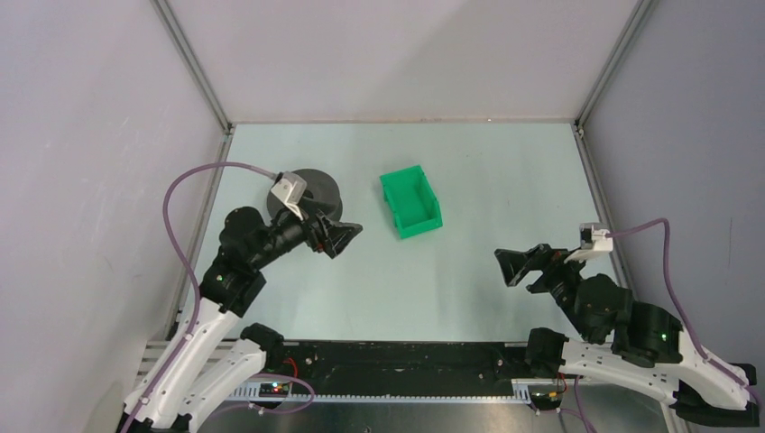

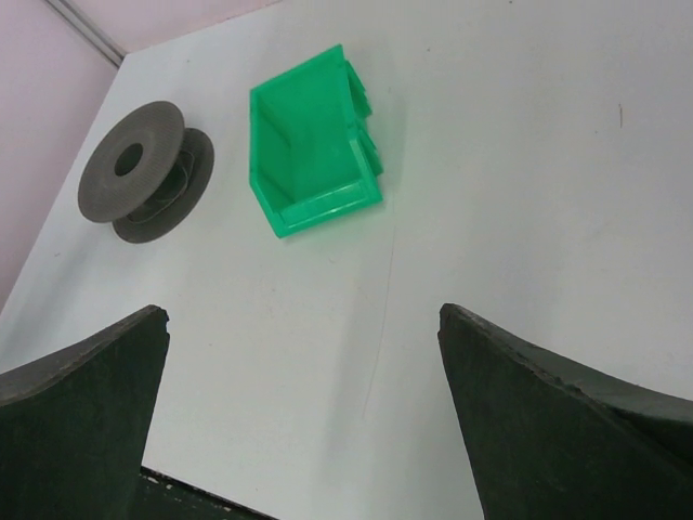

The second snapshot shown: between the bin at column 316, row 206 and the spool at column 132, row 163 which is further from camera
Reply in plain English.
The more distant is the spool.
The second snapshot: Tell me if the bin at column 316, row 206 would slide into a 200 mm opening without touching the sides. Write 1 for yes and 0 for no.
1
